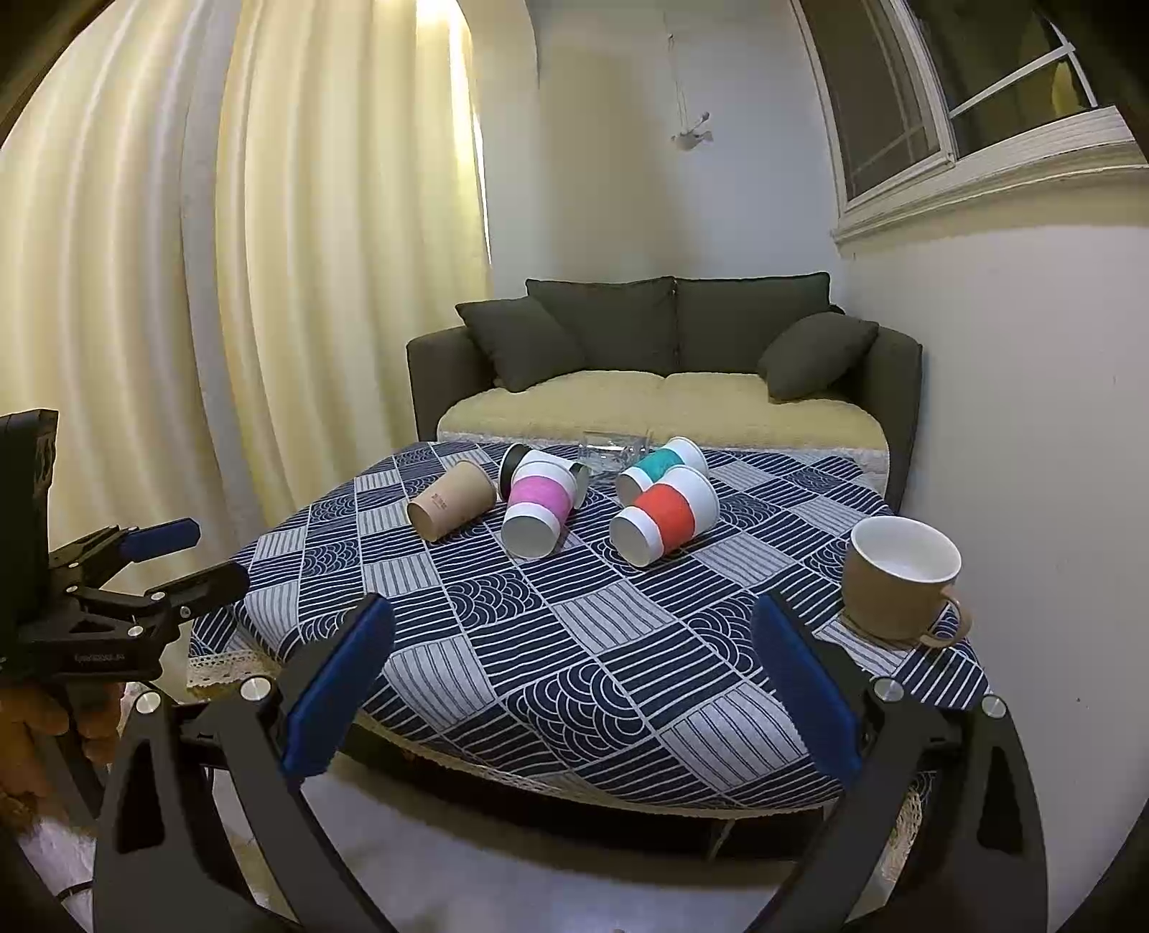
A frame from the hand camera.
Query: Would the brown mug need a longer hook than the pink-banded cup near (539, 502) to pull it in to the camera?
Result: no
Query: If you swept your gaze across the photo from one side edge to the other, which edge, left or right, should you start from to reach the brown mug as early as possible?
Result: right
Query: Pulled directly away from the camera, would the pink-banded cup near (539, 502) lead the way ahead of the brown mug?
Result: yes
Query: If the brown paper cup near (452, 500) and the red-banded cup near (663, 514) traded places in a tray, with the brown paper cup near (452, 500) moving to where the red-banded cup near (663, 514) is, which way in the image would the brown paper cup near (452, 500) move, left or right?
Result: right
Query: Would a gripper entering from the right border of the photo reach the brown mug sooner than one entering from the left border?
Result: yes
